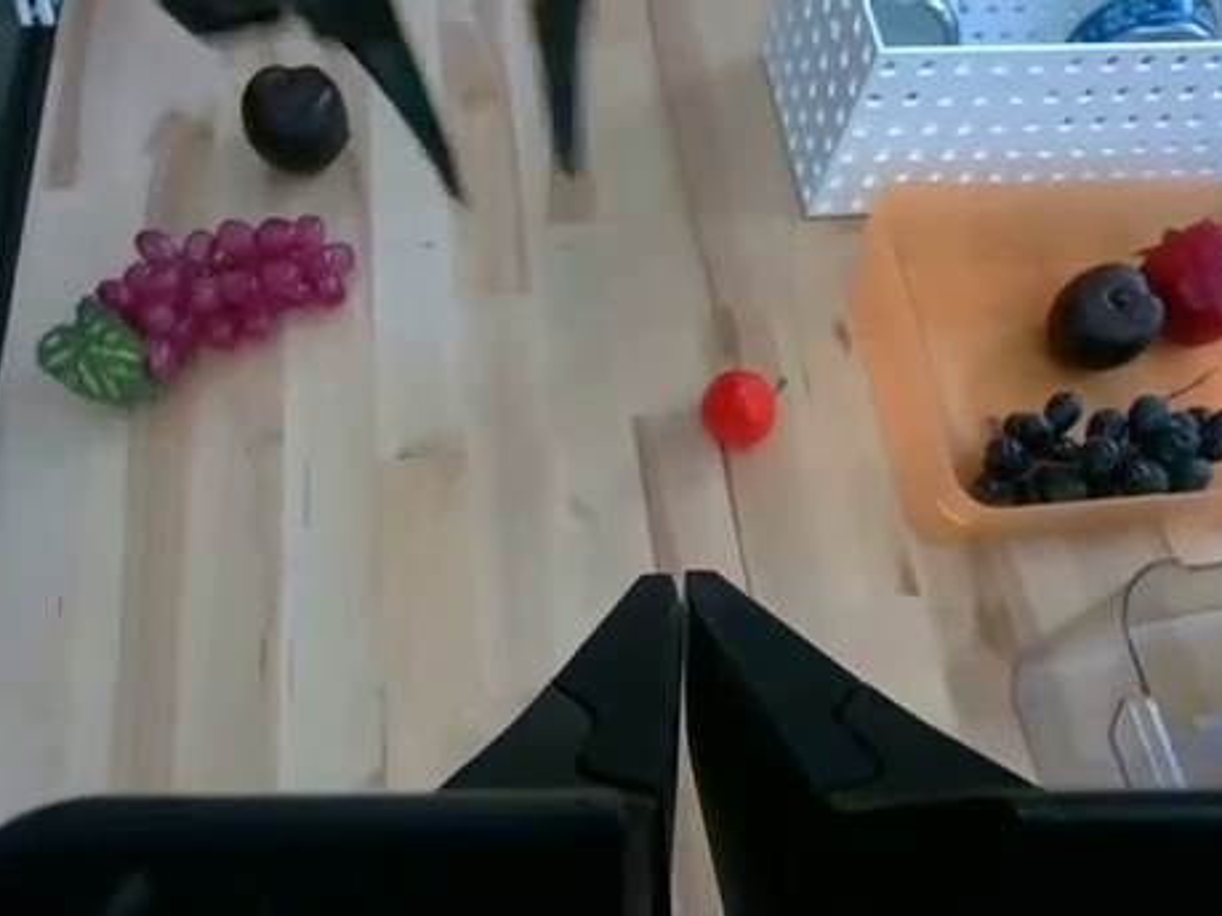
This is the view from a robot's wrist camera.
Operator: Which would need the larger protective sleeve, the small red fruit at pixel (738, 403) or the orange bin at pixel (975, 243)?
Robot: the orange bin
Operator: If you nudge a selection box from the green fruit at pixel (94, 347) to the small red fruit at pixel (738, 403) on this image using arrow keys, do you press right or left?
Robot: right
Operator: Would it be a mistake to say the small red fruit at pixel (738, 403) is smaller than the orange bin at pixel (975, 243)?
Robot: no
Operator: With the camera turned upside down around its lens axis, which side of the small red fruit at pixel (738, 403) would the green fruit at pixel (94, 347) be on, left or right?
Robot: right
